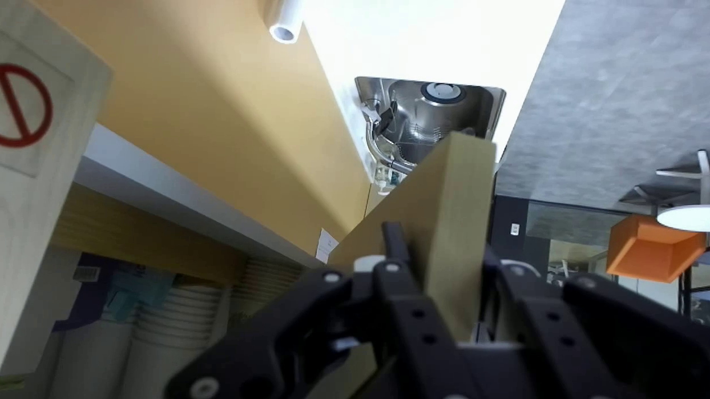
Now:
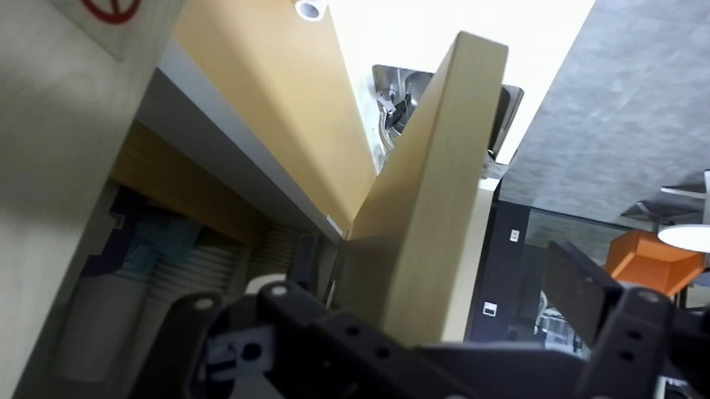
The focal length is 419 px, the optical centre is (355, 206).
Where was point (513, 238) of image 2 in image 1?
[514, 232]
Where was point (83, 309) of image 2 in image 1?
[71, 355]
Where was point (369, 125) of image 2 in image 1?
[357, 134]
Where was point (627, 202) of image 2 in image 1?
[624, 187]
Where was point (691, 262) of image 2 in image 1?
[692, 242]
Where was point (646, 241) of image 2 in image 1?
[646, 225]
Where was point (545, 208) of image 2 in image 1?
[544, 199]
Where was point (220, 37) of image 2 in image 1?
[193, 70]
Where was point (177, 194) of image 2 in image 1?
[142, 250]
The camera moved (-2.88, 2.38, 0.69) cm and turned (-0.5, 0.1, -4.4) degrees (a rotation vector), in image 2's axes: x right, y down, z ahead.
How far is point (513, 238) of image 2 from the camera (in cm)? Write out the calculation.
In image 1: (514, 232)
Lens distortion: small
With the camera's turn undone = (514, 232) rotated by (0.5, -0.1, 4.4) degrees = (511, 240)
Shift in x = 511 - 513 = -2 px, too small to triangulate
Depth: about 502.1 cm
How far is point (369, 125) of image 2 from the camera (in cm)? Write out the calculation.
In image 1: (357, 134)
Lens distortion: small
With the camera's turn undone = (357, 134) rotated by (0.5, -0.1, 4.4) degrees = (362, 131)
Shift in x = 362 - 369 = -7 px, too small to triangulate
Depth: about 175.5 cm
